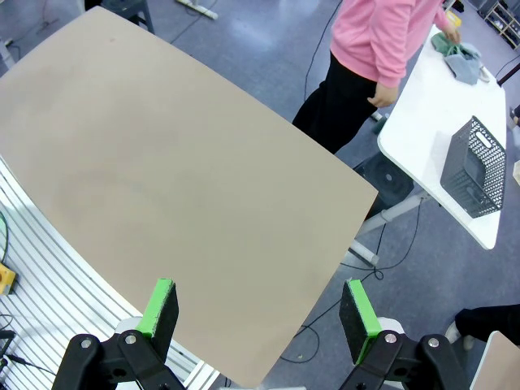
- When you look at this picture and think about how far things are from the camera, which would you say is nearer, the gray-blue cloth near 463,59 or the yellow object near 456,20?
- the gray-blue cloth
